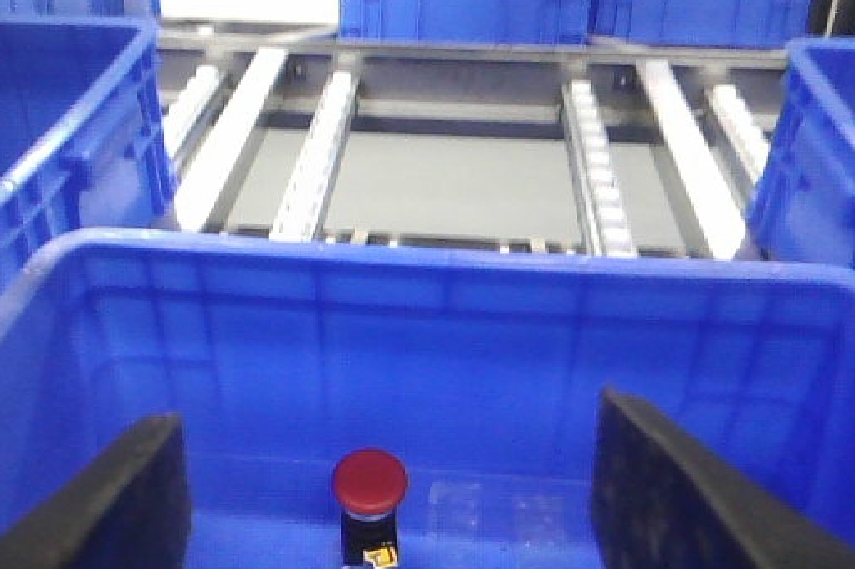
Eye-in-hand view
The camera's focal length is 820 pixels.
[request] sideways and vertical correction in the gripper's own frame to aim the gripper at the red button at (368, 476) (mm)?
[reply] Left: 5 millimetres / down: 184 millimetres
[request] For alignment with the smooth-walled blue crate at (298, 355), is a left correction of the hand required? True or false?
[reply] True
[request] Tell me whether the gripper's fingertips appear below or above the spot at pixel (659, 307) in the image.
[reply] Below
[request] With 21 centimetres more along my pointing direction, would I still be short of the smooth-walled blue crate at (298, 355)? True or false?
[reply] True
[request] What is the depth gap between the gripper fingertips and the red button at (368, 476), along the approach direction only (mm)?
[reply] Approx. 247 millimetres
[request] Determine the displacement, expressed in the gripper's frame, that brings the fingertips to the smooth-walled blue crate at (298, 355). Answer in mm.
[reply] Left: 45 millimetres / down: 151 millimetres / forward: 311 millimetres
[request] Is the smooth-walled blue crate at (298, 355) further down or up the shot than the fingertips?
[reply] Up
